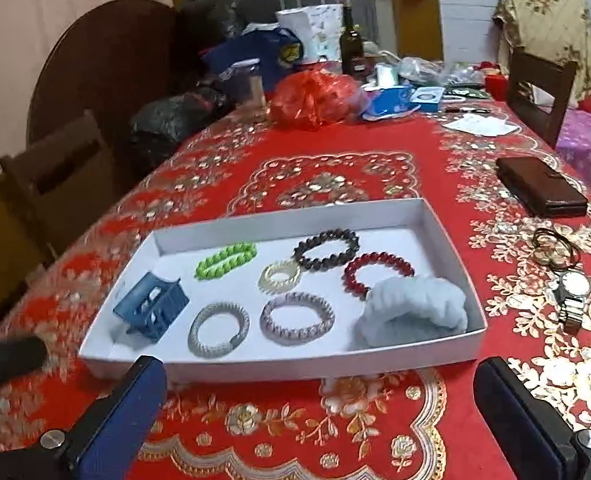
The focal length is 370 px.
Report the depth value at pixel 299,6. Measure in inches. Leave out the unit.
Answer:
45.1
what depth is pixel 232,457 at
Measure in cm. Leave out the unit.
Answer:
21.4
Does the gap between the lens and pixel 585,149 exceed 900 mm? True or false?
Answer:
true
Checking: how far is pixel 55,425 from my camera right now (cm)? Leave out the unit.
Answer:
24.4
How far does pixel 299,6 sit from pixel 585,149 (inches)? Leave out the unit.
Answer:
58.7
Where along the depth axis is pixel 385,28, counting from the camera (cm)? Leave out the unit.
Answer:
241.4
